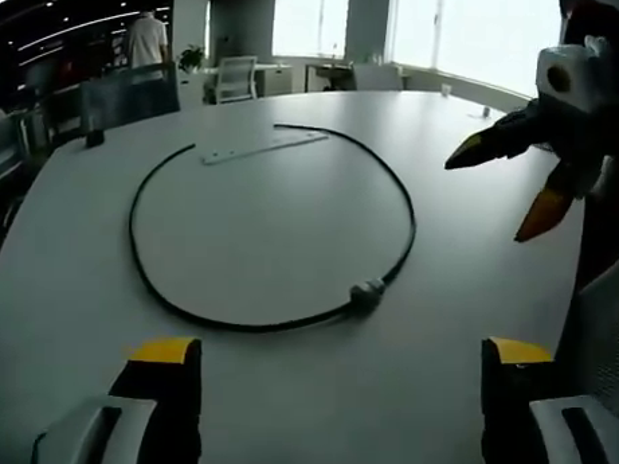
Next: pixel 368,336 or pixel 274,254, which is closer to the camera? pixel 368,336
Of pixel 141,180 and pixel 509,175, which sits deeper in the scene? pixel 509,175
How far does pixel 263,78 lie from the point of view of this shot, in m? 3.316 m
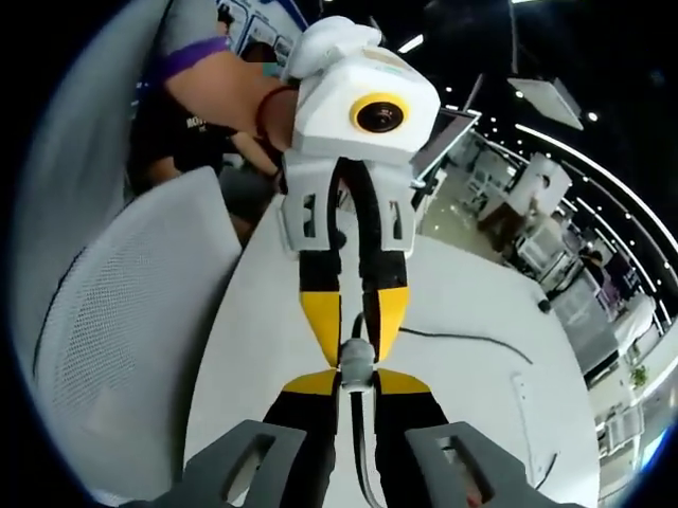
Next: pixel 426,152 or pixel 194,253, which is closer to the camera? pixel 194,253
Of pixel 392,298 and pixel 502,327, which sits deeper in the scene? pixel 502,327
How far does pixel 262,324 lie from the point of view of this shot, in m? 0.289 m
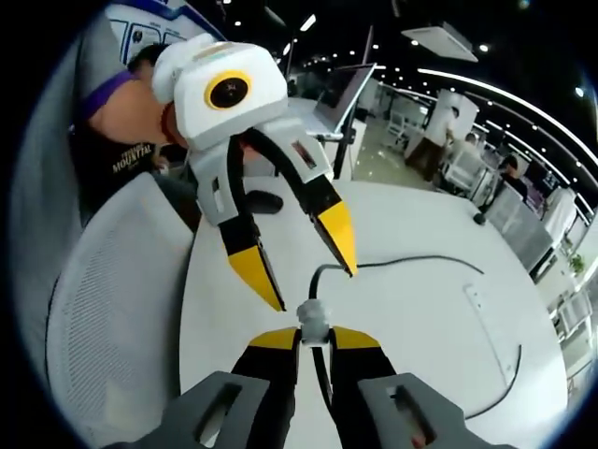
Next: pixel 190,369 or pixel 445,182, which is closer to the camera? pixel 190,369
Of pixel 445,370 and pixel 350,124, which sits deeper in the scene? pixel 350,124
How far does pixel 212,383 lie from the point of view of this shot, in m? 0.048 m
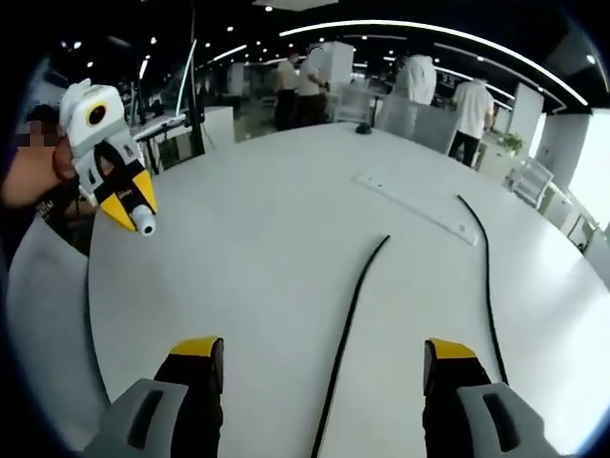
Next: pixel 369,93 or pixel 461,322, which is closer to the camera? pixel 461,322
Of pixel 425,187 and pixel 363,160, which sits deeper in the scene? pixel 363,160
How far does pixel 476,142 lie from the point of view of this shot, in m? 1.699 m
